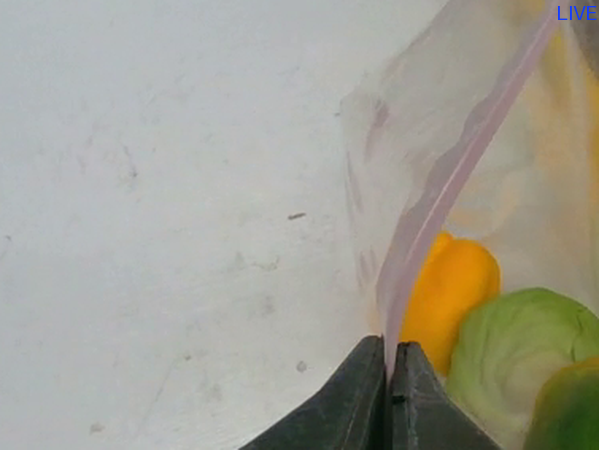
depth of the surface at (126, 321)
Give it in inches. 19.3 in.
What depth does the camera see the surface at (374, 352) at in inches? 5.2 in.
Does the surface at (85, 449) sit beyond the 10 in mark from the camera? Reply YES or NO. YES.
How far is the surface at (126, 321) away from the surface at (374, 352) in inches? 15.1 in.
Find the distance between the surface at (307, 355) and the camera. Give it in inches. 18.3 in.
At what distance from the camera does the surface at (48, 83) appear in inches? 22.5 in.
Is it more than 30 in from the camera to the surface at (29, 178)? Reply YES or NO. NO.
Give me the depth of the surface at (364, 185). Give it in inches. 19.8 in.
